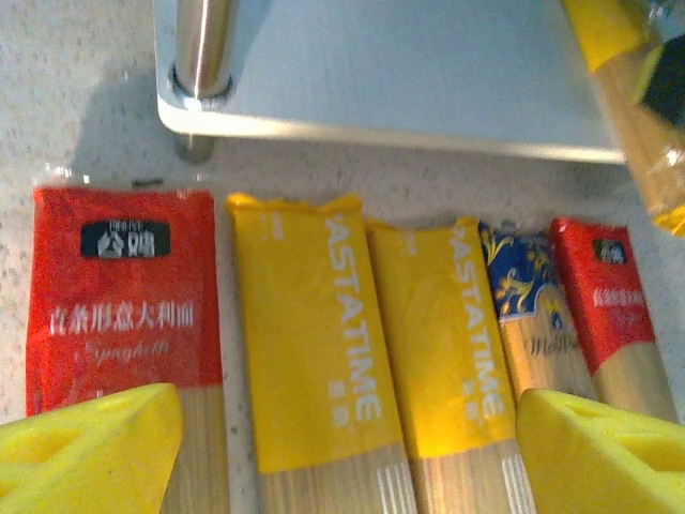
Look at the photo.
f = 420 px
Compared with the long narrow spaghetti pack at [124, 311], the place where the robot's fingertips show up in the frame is lower.
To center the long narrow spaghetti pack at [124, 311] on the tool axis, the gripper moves 10.5 centimeters to the left and 3.8 centimeters down.
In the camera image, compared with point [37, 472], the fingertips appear higher.
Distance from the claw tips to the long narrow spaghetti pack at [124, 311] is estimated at 14.4 centimeters.
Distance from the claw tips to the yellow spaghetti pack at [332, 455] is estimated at 13.7 centimeters.
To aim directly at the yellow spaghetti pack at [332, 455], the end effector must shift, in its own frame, down.
